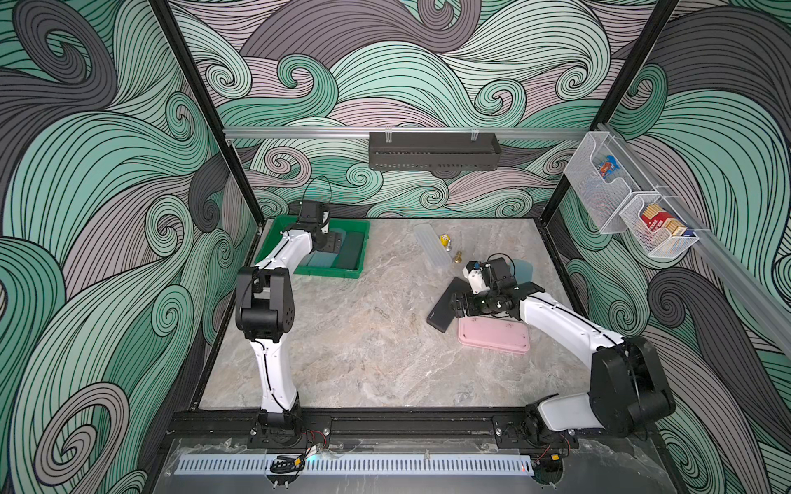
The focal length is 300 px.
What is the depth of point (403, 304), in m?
0.991
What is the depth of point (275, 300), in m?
0.548
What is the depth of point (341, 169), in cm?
110.4
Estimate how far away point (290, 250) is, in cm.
64.5
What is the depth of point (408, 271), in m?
1.072
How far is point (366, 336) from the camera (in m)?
0.916
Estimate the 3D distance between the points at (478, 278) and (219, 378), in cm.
77.4
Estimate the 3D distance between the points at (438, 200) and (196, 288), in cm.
88.9
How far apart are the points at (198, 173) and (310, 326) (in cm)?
56.8
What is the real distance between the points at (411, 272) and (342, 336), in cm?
32.6
